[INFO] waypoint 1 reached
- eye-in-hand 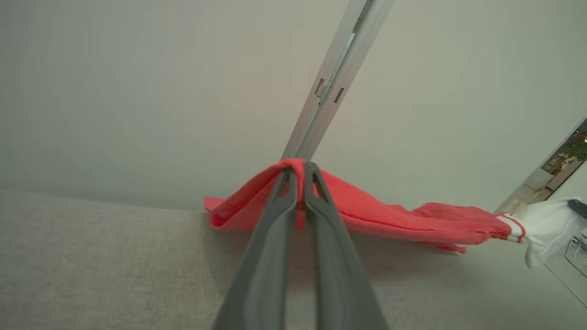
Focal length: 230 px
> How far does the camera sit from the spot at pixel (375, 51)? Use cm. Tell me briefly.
Estimated at 45.0 centimeters.
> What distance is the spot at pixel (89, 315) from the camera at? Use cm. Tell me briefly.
Roughly 12.5 centimeters.
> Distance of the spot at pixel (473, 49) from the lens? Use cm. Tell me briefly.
Close to 49.8 centimeters.
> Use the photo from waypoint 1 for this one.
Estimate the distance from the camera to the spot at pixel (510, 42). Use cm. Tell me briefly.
Estimated at 51.4 centimeters.
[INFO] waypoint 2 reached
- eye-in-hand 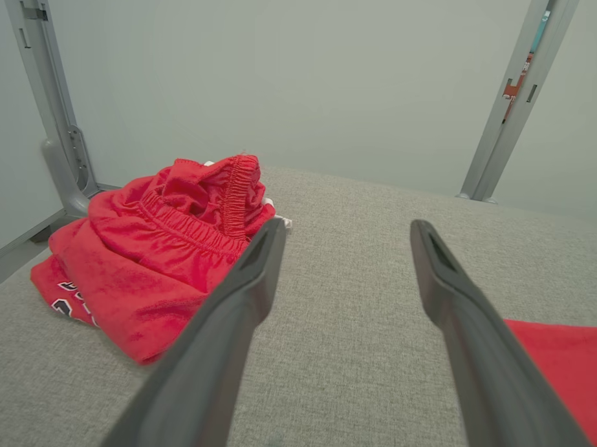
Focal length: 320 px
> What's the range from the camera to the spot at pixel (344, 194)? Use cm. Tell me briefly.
About 38.8 centimeters from the camera.
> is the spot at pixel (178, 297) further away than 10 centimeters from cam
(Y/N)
Y
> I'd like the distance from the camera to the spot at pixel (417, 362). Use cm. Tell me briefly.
Roughly 20.3 centimeters.
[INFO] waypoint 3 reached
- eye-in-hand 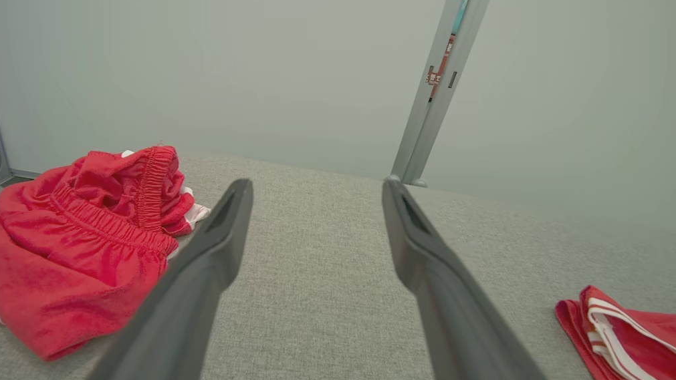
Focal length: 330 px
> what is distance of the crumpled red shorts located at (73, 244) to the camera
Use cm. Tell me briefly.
20.3 centimeters.
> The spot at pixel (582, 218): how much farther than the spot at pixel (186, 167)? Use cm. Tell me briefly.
Approximately 13.5 centimeters.
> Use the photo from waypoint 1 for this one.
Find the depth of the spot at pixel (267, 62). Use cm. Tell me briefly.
Roughly 41.3 centimeters.
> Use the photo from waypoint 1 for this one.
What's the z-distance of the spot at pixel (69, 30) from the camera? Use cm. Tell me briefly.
32.2 centimeters or so.
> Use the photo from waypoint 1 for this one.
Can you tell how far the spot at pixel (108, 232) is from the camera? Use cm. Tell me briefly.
Somewhere near 17.9 centimeters.
